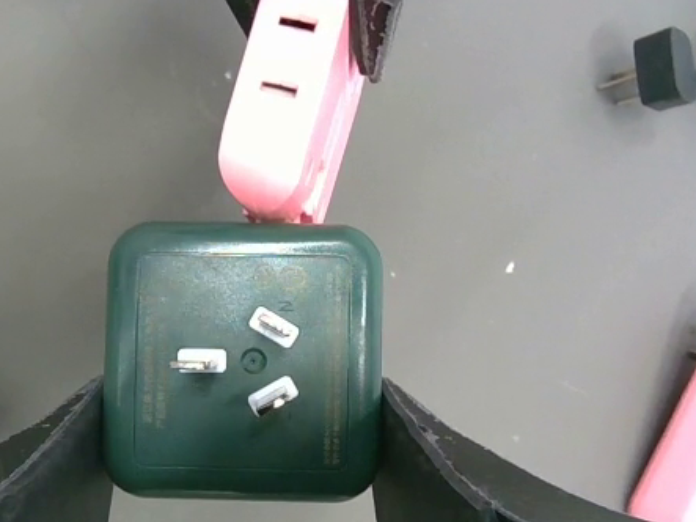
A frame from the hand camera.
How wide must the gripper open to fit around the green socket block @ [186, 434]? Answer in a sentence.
The true width of the green socket block @ [186, 434] is 2.1 inches.
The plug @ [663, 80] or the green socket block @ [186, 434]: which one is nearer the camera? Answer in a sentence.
When the plug @ [663, 80] and the green socket block @ [186, 434] are compared by distance to the camera, the closer is the green socket block.
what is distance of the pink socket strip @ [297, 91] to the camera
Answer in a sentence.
Seen from the camera, the pink socket strip @ [297, 91] lies at a depth of 4.4 inches.
